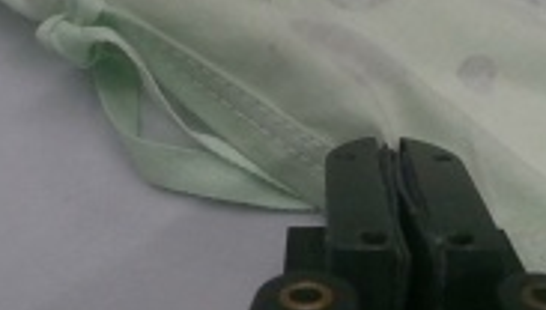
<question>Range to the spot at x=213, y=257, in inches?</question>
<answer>Roughly 4.3 in.</answer>
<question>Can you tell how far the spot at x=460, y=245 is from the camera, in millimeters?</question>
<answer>Approximately 71 mm.</answer>
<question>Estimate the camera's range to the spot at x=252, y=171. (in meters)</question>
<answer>Depth: 0.100 m.</answer>
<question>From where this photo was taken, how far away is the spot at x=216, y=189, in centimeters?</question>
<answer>The depth is 11.1 cm.</answer>
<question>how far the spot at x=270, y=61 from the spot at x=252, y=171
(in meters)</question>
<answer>Around 0.018 m, point to point.</answer>
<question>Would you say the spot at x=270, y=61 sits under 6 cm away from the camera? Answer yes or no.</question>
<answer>no</answer>
